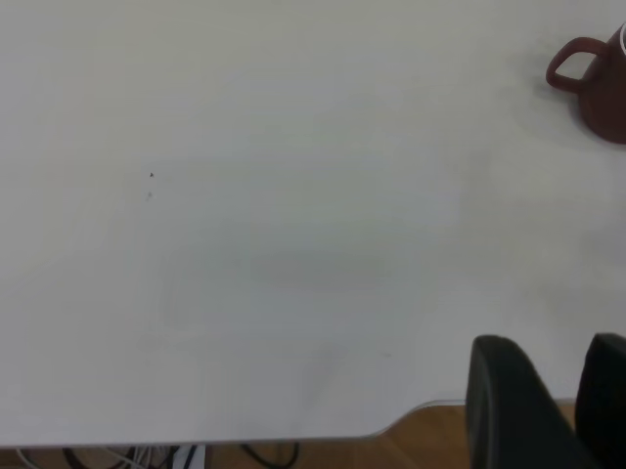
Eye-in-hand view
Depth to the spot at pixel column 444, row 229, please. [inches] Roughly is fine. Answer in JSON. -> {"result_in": 21}
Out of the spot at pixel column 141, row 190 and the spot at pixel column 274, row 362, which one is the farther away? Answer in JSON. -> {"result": "spot at pixel column 141, row 190"}
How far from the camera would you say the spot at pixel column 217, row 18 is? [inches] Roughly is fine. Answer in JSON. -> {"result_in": 26}
